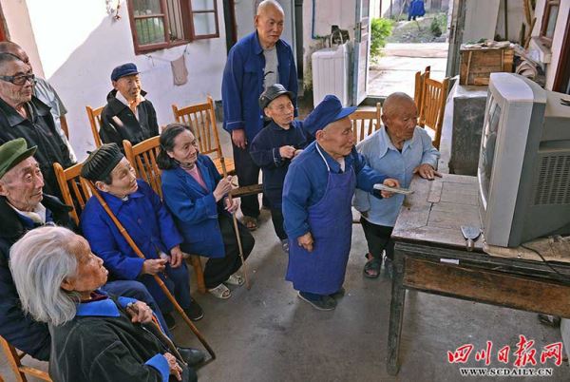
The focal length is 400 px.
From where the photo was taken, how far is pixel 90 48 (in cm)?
455

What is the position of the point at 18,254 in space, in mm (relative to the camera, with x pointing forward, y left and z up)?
(1240, 817, -194)

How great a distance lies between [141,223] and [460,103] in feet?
9.91

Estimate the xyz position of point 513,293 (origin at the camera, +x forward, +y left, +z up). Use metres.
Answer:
(1.64, -0.92, -0.41)

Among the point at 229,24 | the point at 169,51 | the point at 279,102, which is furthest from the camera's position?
the point at 229,24

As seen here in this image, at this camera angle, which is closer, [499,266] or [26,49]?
[499,266]

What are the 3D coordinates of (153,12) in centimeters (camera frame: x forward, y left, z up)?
(562, 183, 247)

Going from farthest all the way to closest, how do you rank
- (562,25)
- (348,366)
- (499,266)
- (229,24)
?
1. (229,24)
2. (562,25)
3. (348,366)
4. (499,266)

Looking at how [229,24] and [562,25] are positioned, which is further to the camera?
[229,24]

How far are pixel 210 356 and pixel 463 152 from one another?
2.99m

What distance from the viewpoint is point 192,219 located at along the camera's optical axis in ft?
8.01

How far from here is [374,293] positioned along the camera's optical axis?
274 cm

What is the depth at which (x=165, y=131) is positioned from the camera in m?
2.38

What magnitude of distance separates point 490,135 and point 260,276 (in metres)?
1.91

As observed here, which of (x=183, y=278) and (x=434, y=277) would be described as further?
(x=183, y=278)

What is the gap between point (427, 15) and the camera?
760 inches

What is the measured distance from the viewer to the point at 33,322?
1669 millimetres

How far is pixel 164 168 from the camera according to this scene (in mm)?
2412

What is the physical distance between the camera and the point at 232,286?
2.89 metres

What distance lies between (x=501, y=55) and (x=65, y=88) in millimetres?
4473

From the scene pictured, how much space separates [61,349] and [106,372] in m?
0.16

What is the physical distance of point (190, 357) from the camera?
2.22 metres

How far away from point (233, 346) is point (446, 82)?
278 centimetres
